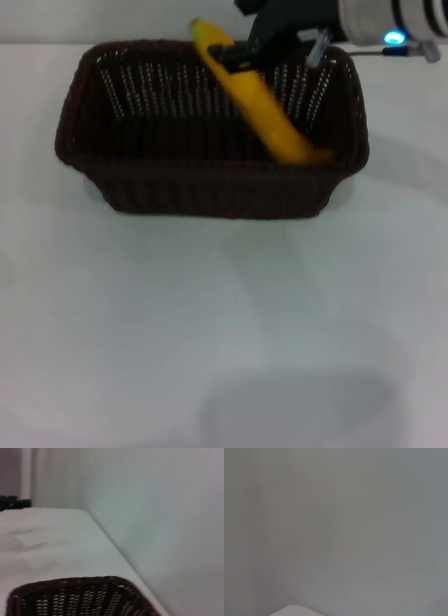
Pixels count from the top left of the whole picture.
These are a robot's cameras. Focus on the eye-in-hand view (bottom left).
- What's the camera's distance to point (197,529) in centimetres? No need to be exact. Answer in JSON.
- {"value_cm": 47}
- does the pale wall at (157,518) sit further than 100 centimetres away from the lens
Answer in JSON.
- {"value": false}
- Depth estimate for point (203,522), please. Use centimetres. No need to be exact. Answer in JSON.
- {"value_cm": 46}
